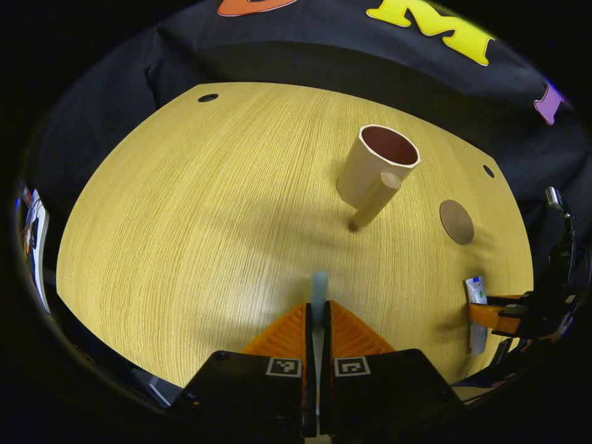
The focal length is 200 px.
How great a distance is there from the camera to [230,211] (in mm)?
222

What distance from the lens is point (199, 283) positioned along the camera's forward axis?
18.1 cm

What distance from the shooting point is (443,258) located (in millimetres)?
217

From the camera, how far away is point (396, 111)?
40.0 centimetres

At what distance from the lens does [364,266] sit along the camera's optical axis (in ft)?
0.678

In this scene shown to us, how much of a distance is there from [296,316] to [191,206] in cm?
19.1

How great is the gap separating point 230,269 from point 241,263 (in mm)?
14

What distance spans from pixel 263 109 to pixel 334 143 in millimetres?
172

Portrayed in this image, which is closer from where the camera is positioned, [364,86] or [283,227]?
[283,227]

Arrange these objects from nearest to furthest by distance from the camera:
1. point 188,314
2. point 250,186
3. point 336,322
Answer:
point 336,322
point 188,314
point 250,186

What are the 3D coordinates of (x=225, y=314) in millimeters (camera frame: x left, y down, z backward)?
(75, 106, -169)

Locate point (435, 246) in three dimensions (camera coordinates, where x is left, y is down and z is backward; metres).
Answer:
(-0.198, 0.041, -0.224)

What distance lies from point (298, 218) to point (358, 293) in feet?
0.389

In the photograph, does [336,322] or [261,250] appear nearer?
[336,322]

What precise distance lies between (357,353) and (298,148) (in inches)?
11.35

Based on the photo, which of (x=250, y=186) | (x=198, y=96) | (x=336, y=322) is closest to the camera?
(x=336, y=322)

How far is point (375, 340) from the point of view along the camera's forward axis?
2.98 inches

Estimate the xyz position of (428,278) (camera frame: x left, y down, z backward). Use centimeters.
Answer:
(-17.2, 8.6, -20.4)

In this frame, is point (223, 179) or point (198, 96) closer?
point (223, 179)

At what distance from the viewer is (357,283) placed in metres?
0.197

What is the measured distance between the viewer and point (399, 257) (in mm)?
215

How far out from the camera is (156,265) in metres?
0.183

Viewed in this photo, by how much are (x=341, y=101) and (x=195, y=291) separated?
0.505 meters
